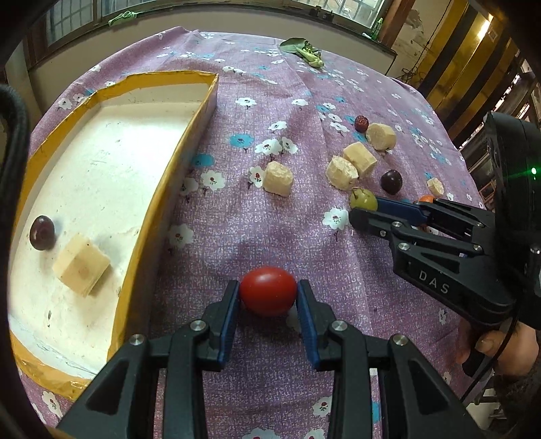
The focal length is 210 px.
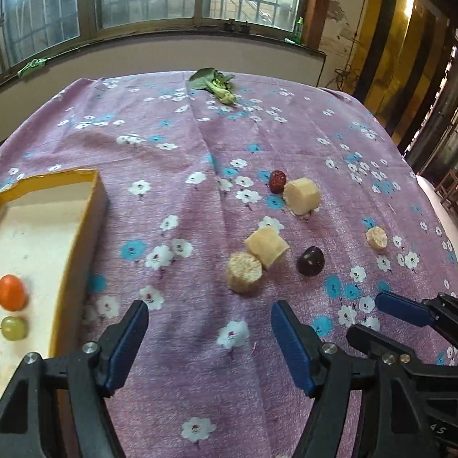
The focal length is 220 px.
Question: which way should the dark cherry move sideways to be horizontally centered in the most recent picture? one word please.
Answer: left

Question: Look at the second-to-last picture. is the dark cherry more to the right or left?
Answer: right

